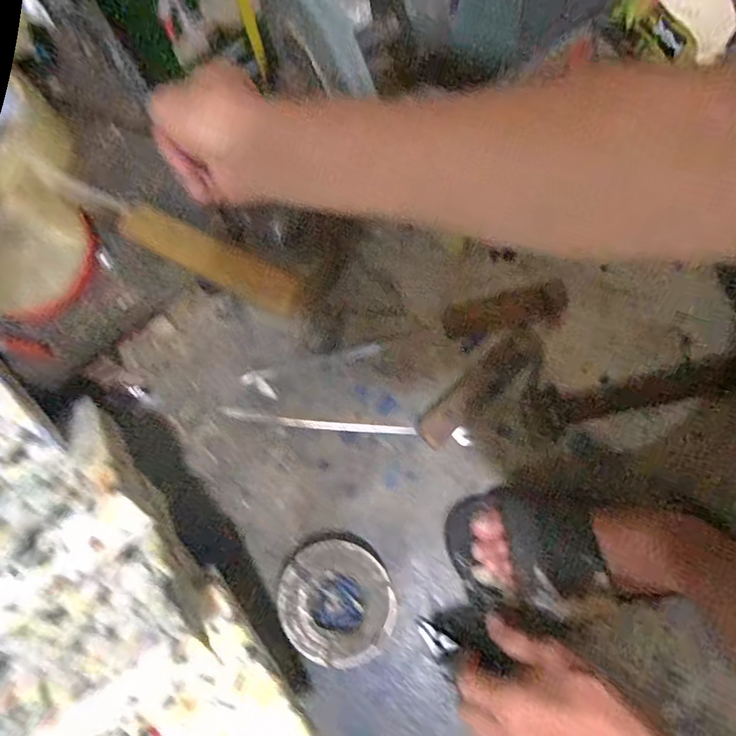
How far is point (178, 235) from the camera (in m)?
0.37
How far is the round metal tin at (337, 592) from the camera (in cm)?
49.9
